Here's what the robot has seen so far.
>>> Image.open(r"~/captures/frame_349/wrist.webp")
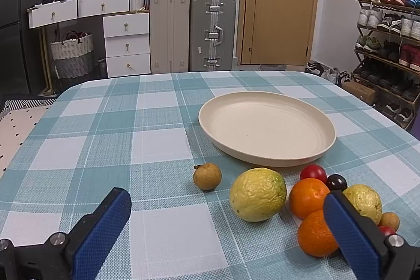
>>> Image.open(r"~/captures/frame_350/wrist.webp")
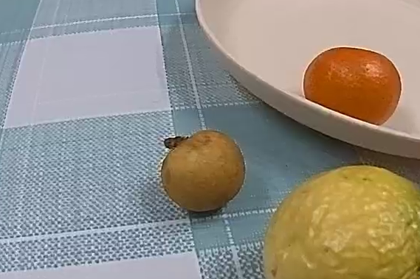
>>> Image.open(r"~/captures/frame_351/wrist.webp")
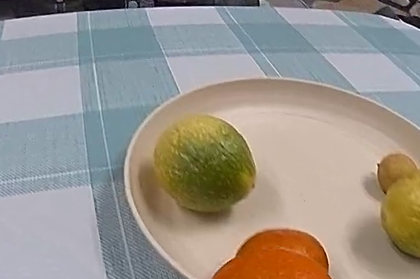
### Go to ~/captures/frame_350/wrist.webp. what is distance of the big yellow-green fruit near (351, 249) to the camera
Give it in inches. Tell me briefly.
The depth is 5.3 in.

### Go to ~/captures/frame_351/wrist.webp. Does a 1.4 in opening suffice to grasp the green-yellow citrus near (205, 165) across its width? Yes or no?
no

